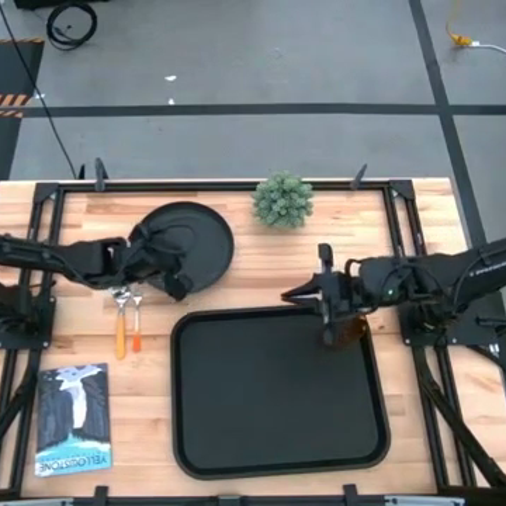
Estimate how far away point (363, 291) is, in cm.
77.0
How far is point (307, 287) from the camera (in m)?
0.819
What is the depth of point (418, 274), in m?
0.749
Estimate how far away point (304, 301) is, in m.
0.816
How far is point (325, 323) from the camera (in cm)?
77.7
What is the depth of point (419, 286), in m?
0.744
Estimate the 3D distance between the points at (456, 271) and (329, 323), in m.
0.222
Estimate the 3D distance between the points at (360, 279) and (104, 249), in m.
0.457
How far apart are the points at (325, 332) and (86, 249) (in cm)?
44.1
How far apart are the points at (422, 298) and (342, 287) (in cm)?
12.8
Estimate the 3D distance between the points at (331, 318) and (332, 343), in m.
0.050
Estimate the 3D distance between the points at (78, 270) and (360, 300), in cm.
48.5
